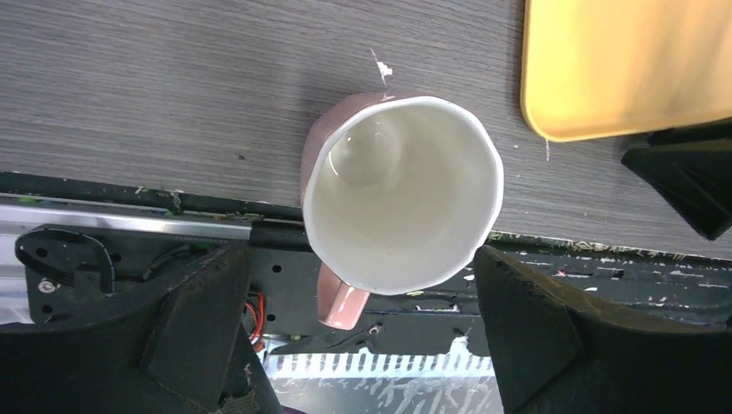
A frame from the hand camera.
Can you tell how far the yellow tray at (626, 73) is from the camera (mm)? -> 268 mm.
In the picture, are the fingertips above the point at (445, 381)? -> Yes.
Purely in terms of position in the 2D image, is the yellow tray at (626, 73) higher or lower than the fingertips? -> Higher.
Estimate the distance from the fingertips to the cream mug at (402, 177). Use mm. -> 116 mm.
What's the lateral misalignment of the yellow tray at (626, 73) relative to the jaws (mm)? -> 192 mm right.
